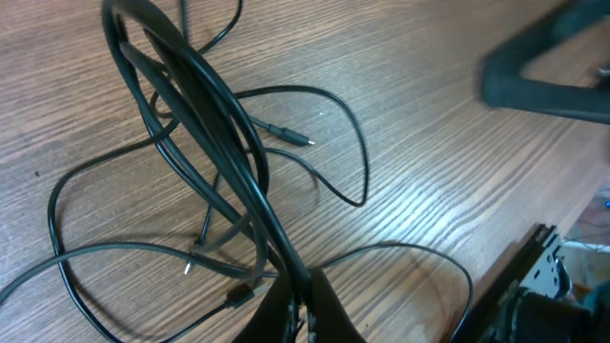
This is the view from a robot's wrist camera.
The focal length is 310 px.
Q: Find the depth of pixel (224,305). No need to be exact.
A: Approx. 23 cm
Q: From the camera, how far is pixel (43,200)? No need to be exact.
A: Approx. 18 cm
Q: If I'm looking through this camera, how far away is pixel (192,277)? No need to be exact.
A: Approx. 21 cm
